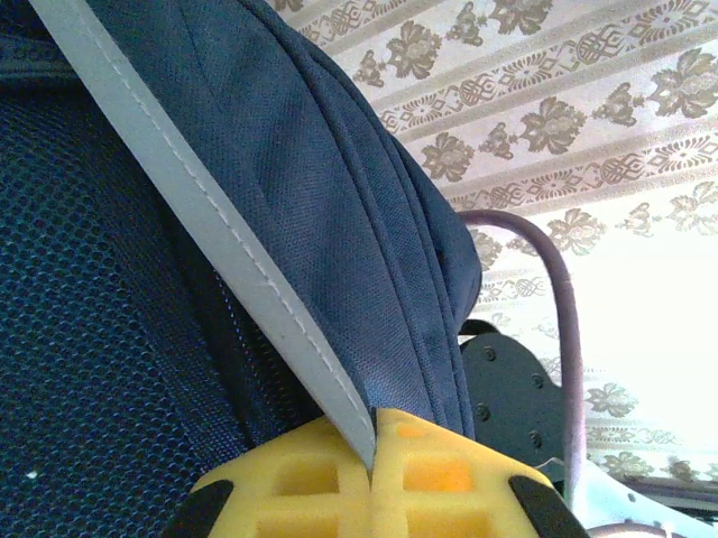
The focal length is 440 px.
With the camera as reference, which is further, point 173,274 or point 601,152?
point 601,152

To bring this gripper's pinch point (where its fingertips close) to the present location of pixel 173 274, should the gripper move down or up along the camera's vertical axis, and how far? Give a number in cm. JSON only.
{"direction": "up", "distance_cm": 3.4}

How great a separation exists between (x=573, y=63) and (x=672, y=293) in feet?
1.026

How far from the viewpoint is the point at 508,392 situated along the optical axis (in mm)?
180

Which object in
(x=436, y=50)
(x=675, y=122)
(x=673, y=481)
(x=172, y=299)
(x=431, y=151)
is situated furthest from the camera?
(x=673, y=481)

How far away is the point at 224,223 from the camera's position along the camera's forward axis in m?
0.065

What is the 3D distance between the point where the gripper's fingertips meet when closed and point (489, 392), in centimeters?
9.8

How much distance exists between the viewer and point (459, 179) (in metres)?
0.597

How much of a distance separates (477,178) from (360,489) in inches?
22.33

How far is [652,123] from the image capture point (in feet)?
1.567

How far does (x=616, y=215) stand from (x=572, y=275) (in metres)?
0.098

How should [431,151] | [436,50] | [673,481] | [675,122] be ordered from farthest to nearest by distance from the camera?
[673,481], [431,151], [436,50], [675,122]

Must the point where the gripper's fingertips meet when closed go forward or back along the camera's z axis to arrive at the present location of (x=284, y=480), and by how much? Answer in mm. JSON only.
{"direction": "back", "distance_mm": 25}

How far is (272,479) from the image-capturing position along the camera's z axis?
0.066 m

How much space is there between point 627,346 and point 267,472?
670 millimetres

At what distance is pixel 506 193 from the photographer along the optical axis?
1.899 feet

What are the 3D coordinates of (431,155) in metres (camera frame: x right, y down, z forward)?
(0.093, -0.157, 0.597)

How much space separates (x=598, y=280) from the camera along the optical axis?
58.2 cm

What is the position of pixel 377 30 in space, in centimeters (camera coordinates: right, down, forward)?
(1.9, -30.4, 55.2)

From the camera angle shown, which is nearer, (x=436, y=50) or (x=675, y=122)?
(x=675, y=122)

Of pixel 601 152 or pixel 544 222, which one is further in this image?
pixel 544 222

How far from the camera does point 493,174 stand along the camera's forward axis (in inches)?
22.59

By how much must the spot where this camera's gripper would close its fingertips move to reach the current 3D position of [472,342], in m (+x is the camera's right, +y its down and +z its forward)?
(0.045, -0.004, 0.091)

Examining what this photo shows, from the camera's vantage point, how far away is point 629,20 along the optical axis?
44.4 cm

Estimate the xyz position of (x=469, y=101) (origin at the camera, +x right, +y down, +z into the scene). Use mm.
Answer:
(133, -211, 545)

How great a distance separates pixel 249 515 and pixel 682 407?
0.751 metres

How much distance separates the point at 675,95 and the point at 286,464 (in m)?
0.561
